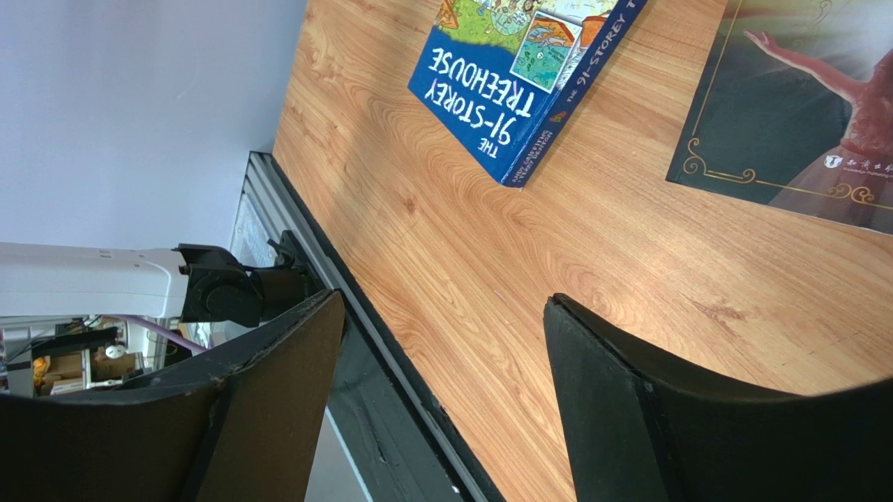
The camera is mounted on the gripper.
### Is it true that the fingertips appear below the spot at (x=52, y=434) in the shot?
no

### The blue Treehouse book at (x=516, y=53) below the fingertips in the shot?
no

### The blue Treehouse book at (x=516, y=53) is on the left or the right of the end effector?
right

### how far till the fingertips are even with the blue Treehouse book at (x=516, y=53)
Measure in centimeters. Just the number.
19.3

